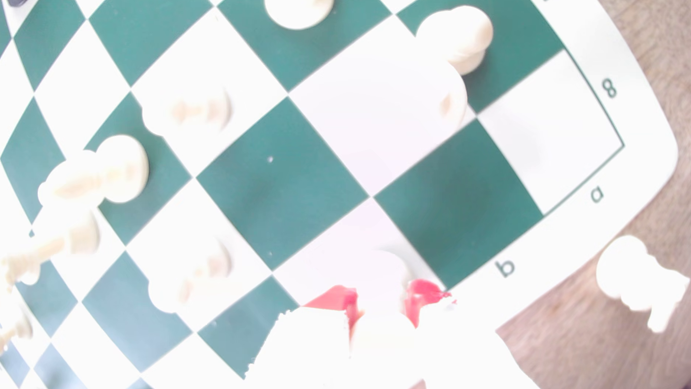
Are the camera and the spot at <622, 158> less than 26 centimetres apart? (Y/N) Y.
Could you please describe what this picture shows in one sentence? A gripper with red tips is over a green and white chessboard with several white chess pieces on it, while another white piece lies on the wooden surface beside the board.
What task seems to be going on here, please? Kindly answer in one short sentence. The gripper seems to be picking up or placing a white chess piece on the board.
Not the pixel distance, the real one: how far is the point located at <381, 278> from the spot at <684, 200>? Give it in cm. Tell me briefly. Looks like 12 centimetres.
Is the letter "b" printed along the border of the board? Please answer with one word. Yes
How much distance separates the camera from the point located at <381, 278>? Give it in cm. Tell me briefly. 13 centimetres, roughly.
